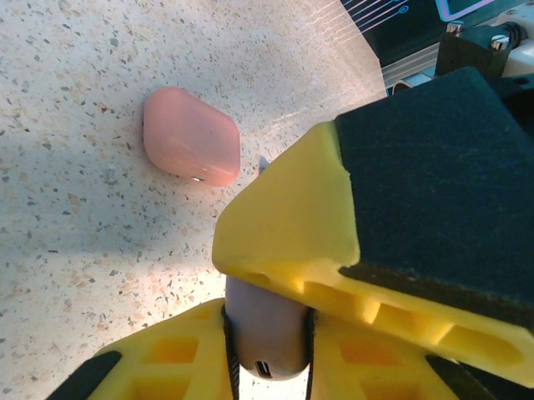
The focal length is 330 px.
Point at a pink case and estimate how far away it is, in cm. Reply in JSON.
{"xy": [192, 139], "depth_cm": 15.9}
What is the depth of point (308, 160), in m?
0.065
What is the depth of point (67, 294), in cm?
11.6
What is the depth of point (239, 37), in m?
0.259
